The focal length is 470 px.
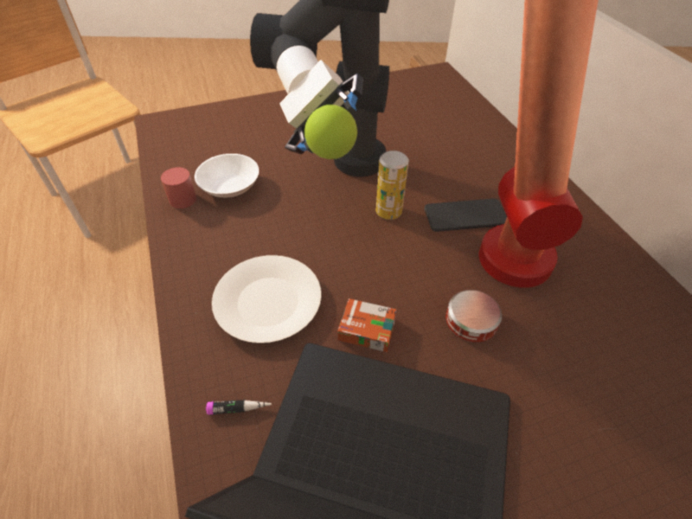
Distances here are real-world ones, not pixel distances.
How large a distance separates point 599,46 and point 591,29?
0.42 m

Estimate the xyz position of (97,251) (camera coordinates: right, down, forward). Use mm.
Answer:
(-1075, -36, 2039)

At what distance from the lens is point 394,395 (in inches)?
27.02

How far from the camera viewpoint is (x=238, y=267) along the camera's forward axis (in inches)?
32.97

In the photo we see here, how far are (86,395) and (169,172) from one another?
105.8 centimetres

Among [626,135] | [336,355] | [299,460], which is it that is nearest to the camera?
[299,460]

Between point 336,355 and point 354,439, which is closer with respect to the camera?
point 354,439

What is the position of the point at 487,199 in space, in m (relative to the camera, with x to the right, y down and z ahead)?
(0.293, -0.124, 0.977)

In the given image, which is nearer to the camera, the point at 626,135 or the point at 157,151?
the point at 626,135

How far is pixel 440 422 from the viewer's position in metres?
0.66

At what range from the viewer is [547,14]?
0.52m

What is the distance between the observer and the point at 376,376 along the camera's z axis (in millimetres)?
706

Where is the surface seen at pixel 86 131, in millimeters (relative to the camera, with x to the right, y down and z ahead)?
(-1009, -495, 1832)

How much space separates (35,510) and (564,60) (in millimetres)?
1711

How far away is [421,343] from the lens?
0.76 m

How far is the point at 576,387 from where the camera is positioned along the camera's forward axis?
71.0 centimetres

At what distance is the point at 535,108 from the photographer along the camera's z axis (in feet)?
1.99

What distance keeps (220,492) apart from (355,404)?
9.21 inches

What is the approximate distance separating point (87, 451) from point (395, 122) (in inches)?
53.63

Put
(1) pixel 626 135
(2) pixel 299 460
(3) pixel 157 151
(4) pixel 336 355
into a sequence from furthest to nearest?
(3) pixel 157 151
(1) pixel 626 135
(4) pixel 336 355
(2) pixel 299 460

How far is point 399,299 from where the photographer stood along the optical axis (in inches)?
32.11

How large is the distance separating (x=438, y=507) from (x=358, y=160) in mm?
682

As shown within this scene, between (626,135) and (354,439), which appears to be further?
(626,135)
